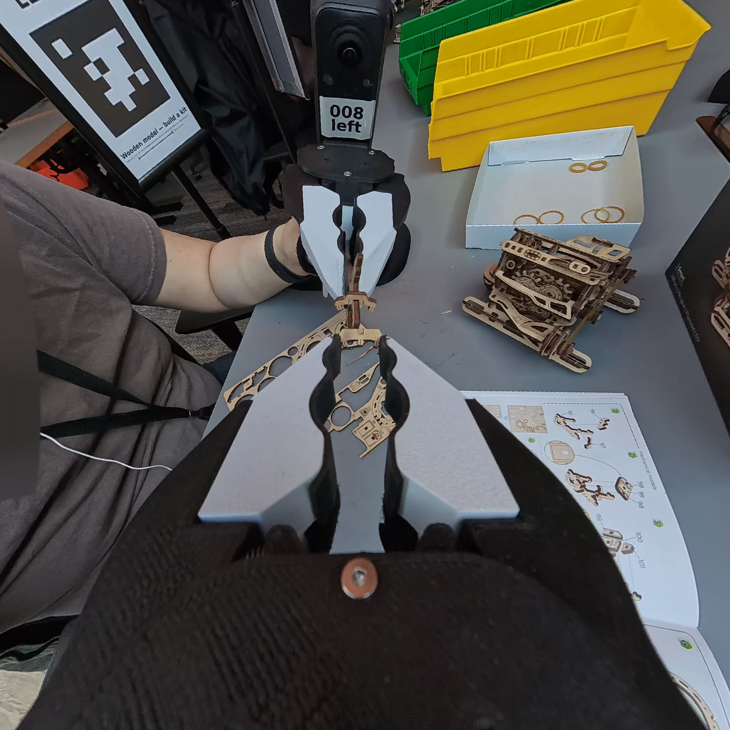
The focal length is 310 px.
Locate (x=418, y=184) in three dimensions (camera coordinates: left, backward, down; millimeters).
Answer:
(-85, -491, -289)

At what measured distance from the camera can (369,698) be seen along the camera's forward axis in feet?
0.128

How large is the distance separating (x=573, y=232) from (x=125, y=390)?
1.719ft

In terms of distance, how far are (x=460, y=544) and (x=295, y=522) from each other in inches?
1.42

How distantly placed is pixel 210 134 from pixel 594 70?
2.553 feet

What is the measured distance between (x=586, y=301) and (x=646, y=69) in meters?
0.332

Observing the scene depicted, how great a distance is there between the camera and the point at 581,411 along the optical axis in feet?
0.840

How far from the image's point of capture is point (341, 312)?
38.2 centimetres

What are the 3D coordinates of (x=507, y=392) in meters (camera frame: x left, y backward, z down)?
(-0.131, -0.282, 0.025)

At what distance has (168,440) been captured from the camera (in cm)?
37.5

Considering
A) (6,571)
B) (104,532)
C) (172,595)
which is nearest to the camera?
(172,595)

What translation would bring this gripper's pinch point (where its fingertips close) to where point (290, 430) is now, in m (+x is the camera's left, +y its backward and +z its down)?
(0.019, 0.070, 0.031)

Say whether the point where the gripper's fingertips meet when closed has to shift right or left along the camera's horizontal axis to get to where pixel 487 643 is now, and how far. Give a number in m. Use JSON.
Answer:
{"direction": "right", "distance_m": 0.019}

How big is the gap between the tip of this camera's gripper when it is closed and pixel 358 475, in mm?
170

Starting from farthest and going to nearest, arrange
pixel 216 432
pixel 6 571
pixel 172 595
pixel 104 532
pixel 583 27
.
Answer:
pixel 583 27
pixel 104 532
pixel 6 571
pixel 216 432
pixel 172 595

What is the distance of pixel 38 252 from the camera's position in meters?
0.292

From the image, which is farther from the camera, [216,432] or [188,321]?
[188,321]

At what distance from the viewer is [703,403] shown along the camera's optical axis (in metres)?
0.239

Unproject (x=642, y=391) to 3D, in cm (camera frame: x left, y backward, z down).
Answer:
(-23.0, -25.4, 2.2)

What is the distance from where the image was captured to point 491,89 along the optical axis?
0.384 metres

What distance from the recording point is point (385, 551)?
24.3 cm

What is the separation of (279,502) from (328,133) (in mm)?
269

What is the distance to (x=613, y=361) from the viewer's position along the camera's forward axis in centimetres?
27.3

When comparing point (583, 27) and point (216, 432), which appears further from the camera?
point (583, 27)

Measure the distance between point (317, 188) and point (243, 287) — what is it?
233mm

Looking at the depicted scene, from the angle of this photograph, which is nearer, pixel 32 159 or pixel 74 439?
pixel 74 439

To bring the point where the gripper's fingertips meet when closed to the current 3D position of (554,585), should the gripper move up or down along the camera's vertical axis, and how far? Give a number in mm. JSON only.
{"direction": "down", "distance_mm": 51}
